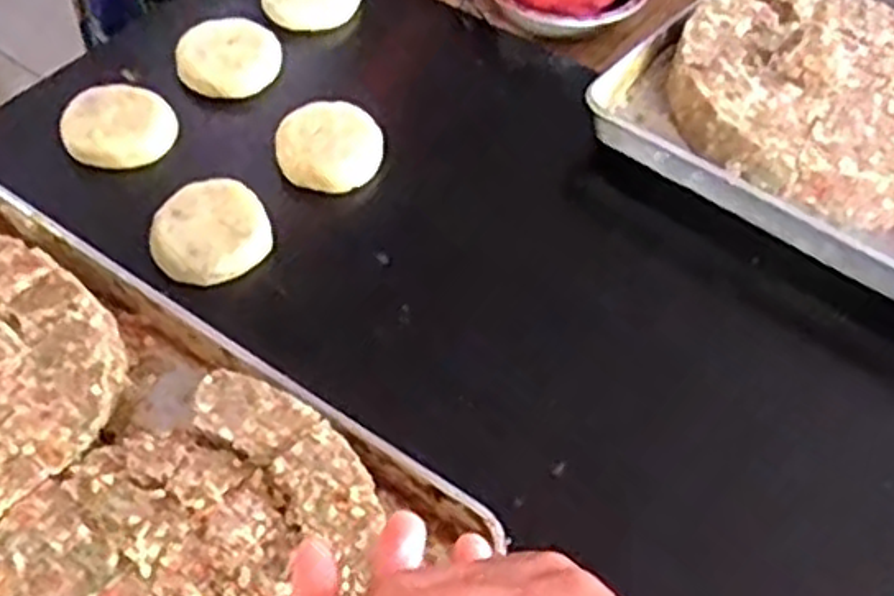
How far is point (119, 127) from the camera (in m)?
0.913
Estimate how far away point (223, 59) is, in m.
0.978
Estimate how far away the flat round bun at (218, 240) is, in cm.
84.4
